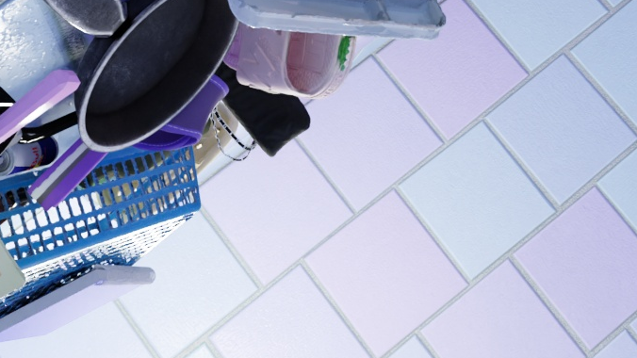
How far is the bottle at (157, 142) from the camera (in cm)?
111.0
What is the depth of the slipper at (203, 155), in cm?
126.4
